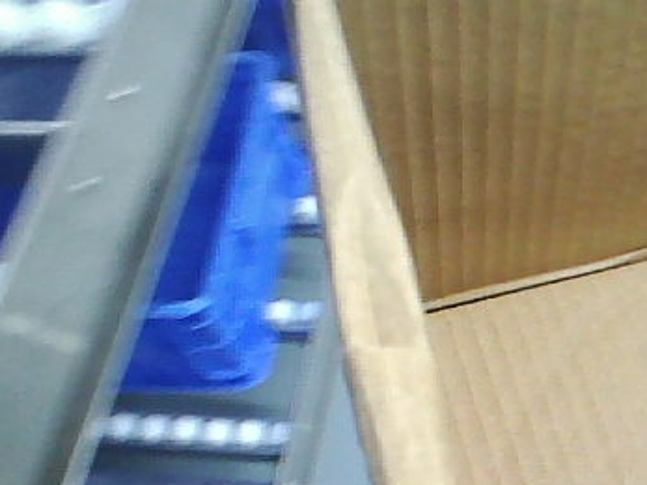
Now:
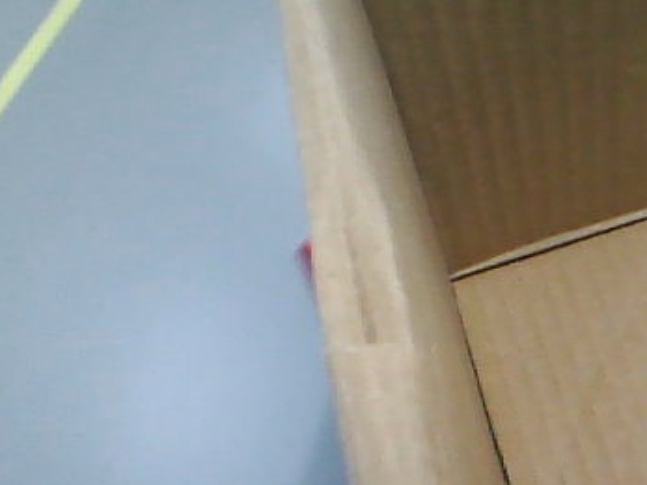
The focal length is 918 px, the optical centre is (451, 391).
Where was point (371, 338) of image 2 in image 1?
[387, 342]
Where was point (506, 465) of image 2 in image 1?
out of view
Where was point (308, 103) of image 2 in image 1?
[325, 116]
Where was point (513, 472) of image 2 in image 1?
out of view
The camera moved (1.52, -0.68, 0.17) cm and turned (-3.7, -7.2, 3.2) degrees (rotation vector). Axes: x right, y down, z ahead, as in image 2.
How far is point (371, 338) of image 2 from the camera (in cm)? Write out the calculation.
Same point in image 1: (387, 342)
Lens distortion: small
Corrected for the turn = (387, 342) rotated by (3.7, 7.2, -3.2) degrees = (498, 283)
Disparity in x = 498 − 371 = 127 px
Pixels from centre = 498 − 451 = 47 px
Depth = (focal length × move right − pixels from centre × move ahead) ÷ disparity = (918 × 1.52 − 47 × 0.17) ÷ 127 = (1395.36 − 7.99) ÷ 127 = 1387.37 ÷ 127 = 10.9 cm
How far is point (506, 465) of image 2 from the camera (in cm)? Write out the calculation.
Same point in image 1: out of view, so can't triangulate
Estimated depth ≈ 30.5 cm
